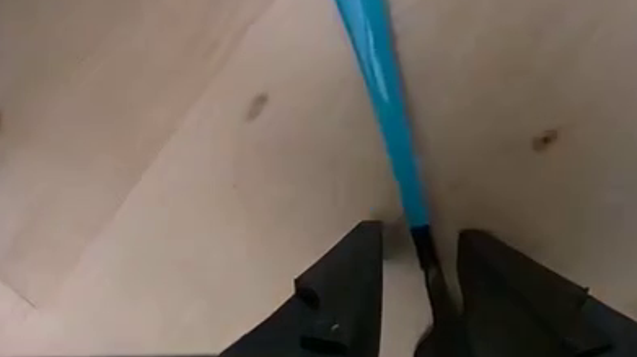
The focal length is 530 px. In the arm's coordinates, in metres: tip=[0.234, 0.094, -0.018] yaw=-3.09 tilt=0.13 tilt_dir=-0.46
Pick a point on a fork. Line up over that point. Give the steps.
Fork: pixel (424, 260)
Going straight down, the gripper lands at: (429, 258)
Offset right in the image ~ -0.001 m
Offset up in the image ~ 0.003 m
Image right, in the arm's axes = (cos(yaw), sin(yaw)) = (cos(-3.09), sin(-3.09)) = (-0.999, -0.052)
Image up, in the arm's axes = (-sin(yaw), cos(yaw)) = (0.052, -0.999)
Move = offset right * image right + offset up * image up = -0.001 * (-0.999, -0.052) + 0.003 * (0.052, -0.999) = (0.001, -0.003) m
Goal = tip + move = (0.234, 0.094) + (0.001, -0.003) = (0.235, 0.091) m
Length of the move = sqrt(0.001**2 + (-0.003)**2) = 0.003 m
Lined up before moving (within 0.02 m)? 0.003 < 0.02, so yes
